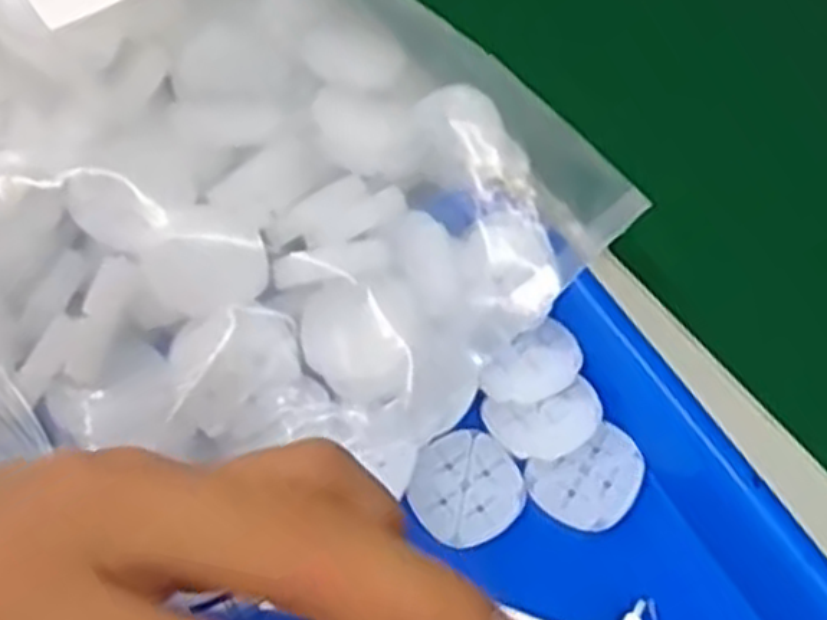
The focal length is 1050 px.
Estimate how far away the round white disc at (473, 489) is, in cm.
33.6
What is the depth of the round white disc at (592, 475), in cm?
33.8
